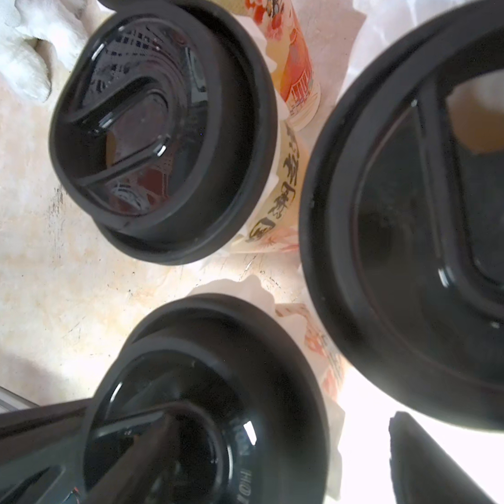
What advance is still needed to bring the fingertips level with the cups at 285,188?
0.071 meters
